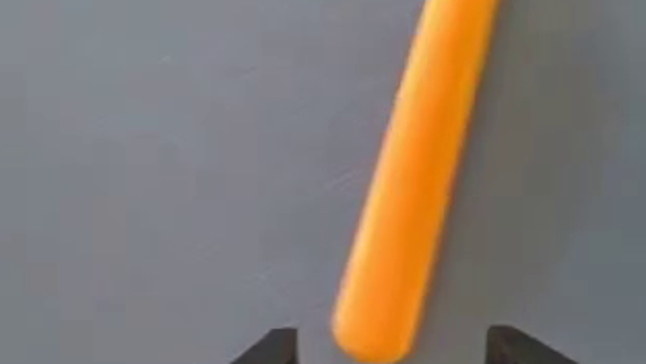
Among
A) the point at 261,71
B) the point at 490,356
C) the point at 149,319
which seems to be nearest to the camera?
the point at 490,356

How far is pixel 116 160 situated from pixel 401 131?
8.0 cm

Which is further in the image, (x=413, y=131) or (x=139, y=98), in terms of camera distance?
(x=139, y=98)

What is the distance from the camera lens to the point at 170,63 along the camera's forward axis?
0.567 ft

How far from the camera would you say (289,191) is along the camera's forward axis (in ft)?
0.553

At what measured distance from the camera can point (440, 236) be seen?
6.23 inches

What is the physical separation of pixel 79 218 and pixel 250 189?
2.13 inches

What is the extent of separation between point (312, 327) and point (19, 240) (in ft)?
0.304

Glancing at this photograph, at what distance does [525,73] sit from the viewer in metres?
0.147

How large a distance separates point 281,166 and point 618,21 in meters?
0.082

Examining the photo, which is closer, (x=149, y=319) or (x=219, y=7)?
(x=219, y=7)

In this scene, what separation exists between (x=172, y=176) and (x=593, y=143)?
0.341 ft

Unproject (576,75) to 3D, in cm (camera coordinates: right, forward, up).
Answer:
(5.4, 14.4, 2.2)

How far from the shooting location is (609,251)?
0.147 m

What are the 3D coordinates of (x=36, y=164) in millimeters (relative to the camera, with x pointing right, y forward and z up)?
(-81, 191, 5)

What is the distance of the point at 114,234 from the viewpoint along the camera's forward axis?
18.7 centimetres

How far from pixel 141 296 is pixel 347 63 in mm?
88

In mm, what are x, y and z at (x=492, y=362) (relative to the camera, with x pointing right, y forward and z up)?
(26, 100, -28)

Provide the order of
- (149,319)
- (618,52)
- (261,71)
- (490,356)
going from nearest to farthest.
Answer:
(490,356)
(618,52)
(261,71)
(149,319)

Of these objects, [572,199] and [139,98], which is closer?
[572,199]

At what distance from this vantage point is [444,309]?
161 millimetres

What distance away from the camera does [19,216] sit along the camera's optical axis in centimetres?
19.6

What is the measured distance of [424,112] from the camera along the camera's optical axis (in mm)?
147
